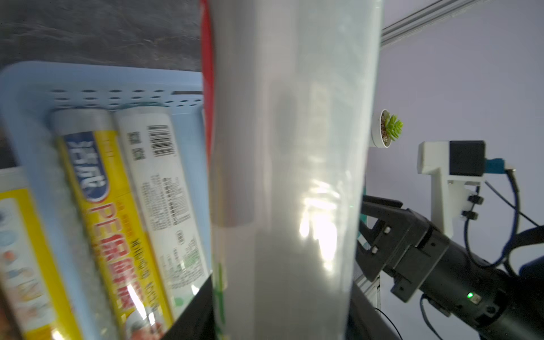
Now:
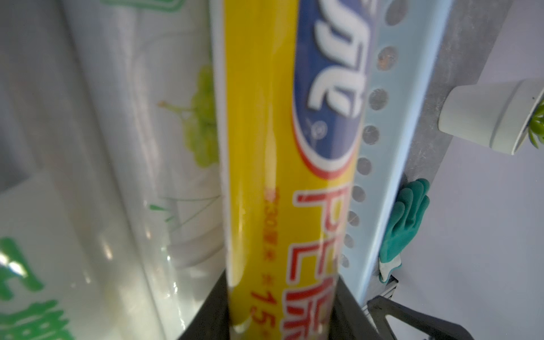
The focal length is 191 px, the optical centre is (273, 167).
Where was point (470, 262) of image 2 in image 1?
hidden
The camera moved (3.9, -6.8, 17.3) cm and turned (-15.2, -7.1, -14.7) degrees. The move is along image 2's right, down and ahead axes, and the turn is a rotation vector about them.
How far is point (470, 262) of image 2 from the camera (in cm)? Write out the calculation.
In image 1: hidden, so can't triangulate
Estimated depth ≈ 39.1 cm
